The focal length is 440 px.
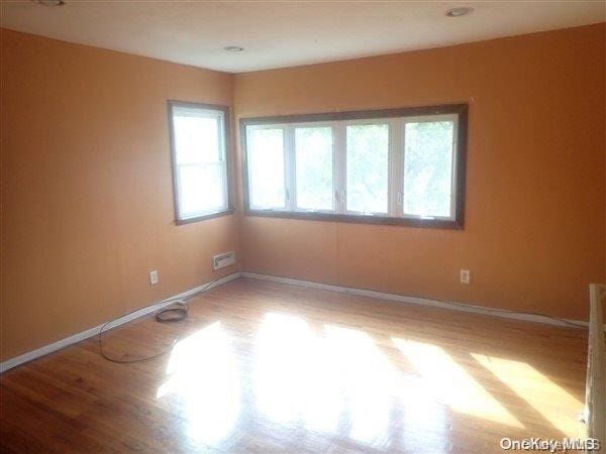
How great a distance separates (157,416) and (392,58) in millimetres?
3449

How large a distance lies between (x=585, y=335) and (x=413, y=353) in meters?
1.42

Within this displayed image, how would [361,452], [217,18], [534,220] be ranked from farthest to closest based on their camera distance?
[534,220]
[217,18]
[361,452]

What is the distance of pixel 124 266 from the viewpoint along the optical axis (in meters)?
3.92

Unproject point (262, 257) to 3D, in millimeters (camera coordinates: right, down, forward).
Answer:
(-479, 361, 5172)

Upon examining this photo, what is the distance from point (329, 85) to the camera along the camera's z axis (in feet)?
14.4

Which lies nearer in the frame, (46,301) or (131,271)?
(46,301)

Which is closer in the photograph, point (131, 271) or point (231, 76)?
point (131, 271)

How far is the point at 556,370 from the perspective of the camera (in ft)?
9.72

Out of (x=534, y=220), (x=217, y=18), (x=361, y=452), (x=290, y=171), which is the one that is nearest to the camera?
(x=361, y=452)

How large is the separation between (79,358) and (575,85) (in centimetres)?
426

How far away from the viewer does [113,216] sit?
12.4 ft

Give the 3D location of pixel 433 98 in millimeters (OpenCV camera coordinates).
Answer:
(1151, -1133, 3887)

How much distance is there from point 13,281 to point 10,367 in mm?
609

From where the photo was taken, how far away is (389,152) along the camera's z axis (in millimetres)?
4164

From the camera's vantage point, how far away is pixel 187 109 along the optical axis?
4434mm

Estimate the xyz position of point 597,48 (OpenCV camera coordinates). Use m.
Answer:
(2.16, -1.31, 3.24)

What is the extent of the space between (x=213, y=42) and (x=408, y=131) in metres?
1.86

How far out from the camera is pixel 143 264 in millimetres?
4102

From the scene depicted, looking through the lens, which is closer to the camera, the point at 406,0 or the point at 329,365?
the point at 406,0

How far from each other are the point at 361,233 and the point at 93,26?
113 inches

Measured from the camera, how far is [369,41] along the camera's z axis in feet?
11.7

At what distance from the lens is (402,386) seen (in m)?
2.82
